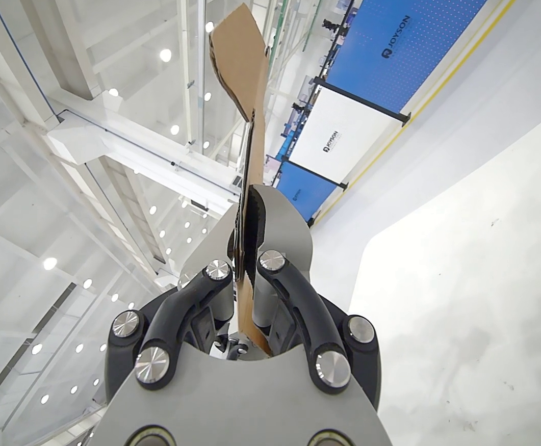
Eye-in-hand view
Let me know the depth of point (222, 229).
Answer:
0.111m
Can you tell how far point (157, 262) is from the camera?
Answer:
6.192m
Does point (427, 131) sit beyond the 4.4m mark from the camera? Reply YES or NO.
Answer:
NO
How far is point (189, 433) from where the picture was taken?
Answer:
0.050m
